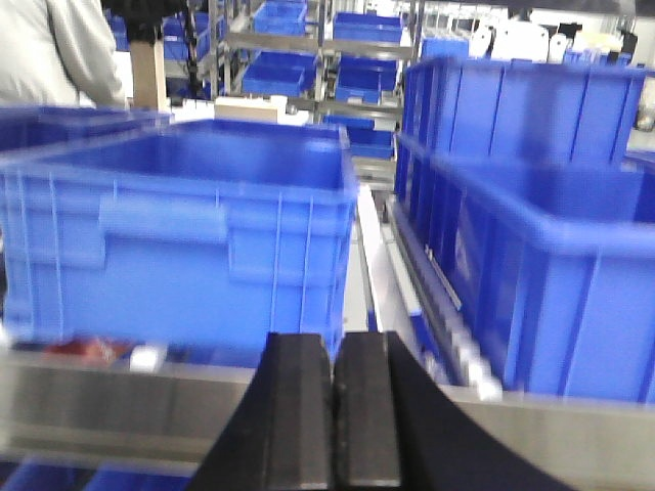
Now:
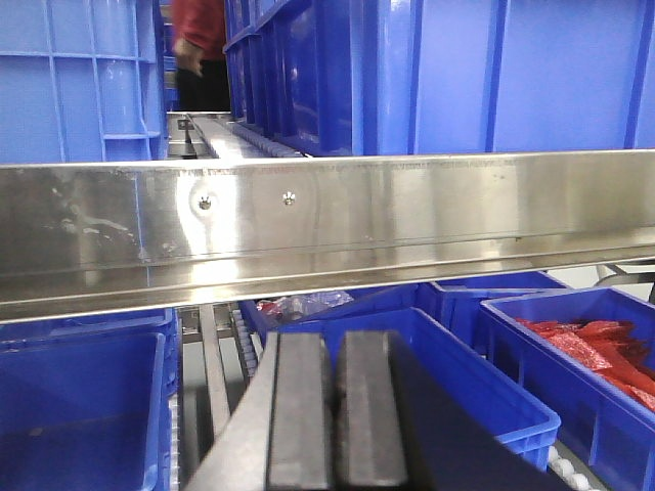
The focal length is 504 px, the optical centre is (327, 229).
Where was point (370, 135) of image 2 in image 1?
[525, 360]
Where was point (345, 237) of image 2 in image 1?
hidden
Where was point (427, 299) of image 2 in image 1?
hidden
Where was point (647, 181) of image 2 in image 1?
out of view
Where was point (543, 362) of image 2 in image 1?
out of view
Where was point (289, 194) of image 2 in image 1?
hidden
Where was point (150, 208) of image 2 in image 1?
hidden
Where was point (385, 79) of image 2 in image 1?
[545, 327]
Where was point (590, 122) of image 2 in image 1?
out of view
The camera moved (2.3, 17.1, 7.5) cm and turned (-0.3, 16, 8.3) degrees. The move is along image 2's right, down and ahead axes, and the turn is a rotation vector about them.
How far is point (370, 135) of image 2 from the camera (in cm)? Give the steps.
Same point in image 1: (525, 360)
Lens distortion: small
With the camera's turn undone = (525, 360) rotated by (0.3, -16, -8.3) degrees = (390, 330)
Shift in y = 330 − 135 = 195 px
Pixels from centre = 330 − 229 = 101 px
Depth = (focal length × move down − pixels from centre × move ahead) / shift = (504 × 17.1 − 101 × 7.5) / 195 = (8618.4 − 757.5) / 195 = 7860.9 / 195 = 40.3 cm
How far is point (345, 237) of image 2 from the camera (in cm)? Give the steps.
Same point in image 1: hidden, so can't triangulate
Depth ≈ 37.0 cm
